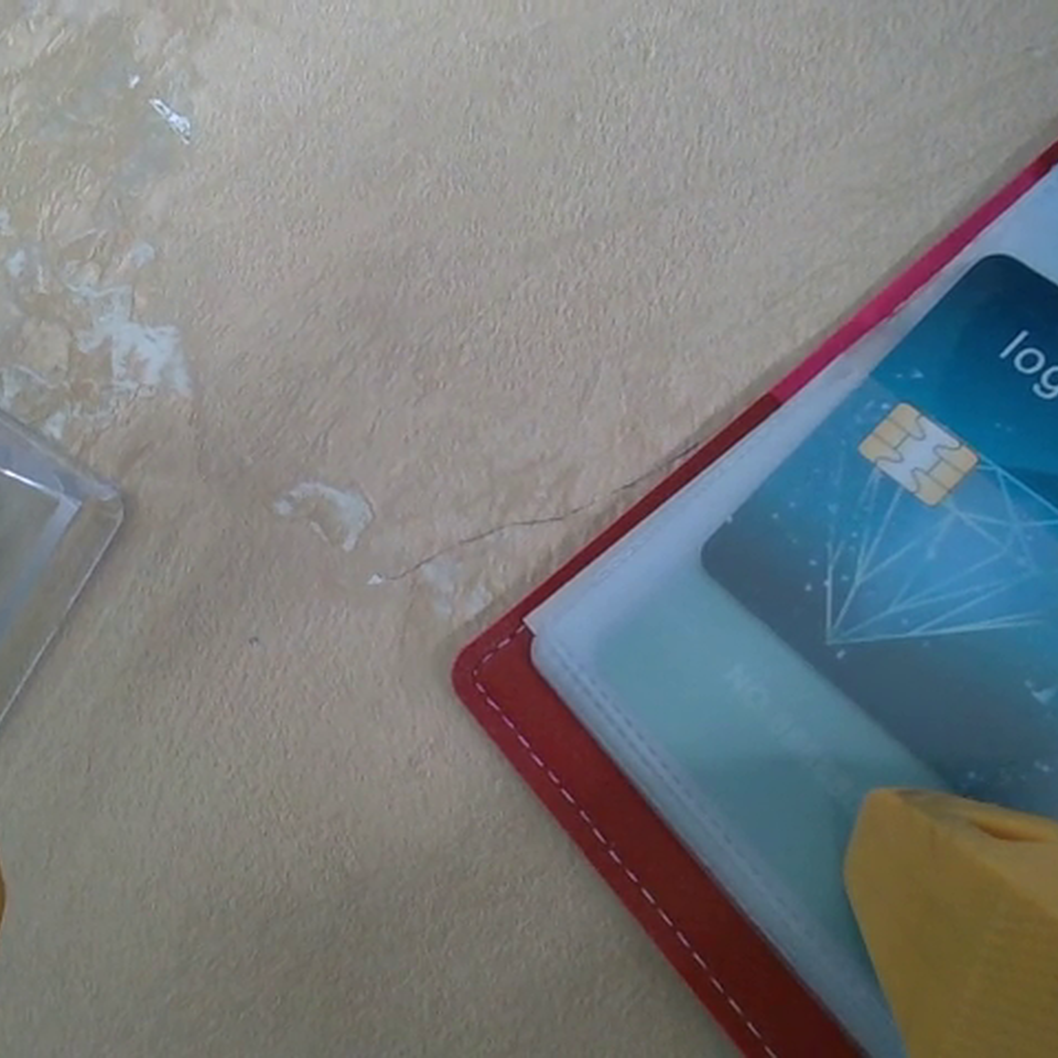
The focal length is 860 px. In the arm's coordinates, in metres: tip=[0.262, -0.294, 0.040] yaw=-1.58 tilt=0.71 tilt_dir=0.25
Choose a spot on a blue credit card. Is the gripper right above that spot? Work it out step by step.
Blue credit card: pixel (990, 483)
Where the gripper would land: (453, 814)
Error right in the image ≈ 0.066 m
Error up in the image ≈ 0.040 m
Image right, in the arm's axes = (cos(yaw), sin(yaw)) = (cos(-1.58), sin(-1.58)) = (-0.009, -1.000)
Image up, in the arm's axes = (-sin(yaw), cos(yaw)) = (1.000, -0.009)
Move = error right · image right + error up · image up = 0.066 · (-0.009, -1.000) + 0.040 · (1.000, -0.009) = (0.039, -0.066) m
Goal = tip + move = (0.262, -0.294) + (0.039, -0.066) = (0.301, -0.360) m
Distance to move = √(0.039² + (-0.066)²) = 0.077 m
Lined up (within 0.02 m)? 0.077 ≥ 0.02, so no
